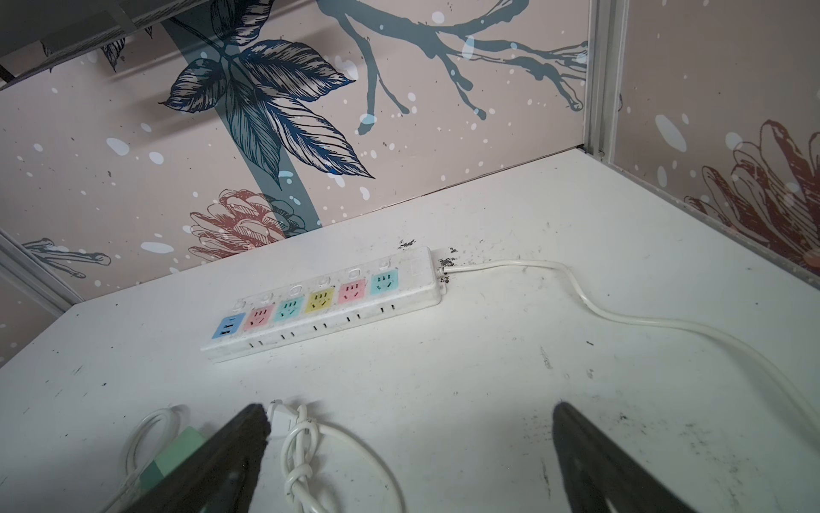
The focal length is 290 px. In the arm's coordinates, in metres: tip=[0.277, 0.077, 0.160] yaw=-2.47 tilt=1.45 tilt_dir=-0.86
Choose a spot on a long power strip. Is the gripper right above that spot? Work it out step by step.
Long power strip: at (380, 289)
Going straight down, the gripper lands: below the image
Error right in the image ~ -0.067 m
Error up in the image ~ 0.209 m
Image right, in the arm's axes = (cos(yaw), sin(yaw)) = (cos(-2.47), sin(-2.47)) = (-0.783, -0.622)
Image up, in the arm's axes = (-sin(yaw), cos(yaw)) = (0.622, -0.783)
Move = error right * image right + error up * image up = -0.067 * (-0.783, -0.622) + 0.209 * (0.622, -0.783) = (0.182, -0.122) m
New position = tip + move = (0.277, 0.077) + (0.182, -0.122) = (0.459, -0.045) m
Distance to move = sqrt(0.182**2 + (-0.122)**2) = 0.219 m
Lined up (within 0.02 m)? 0.219 >= 0.02, so no
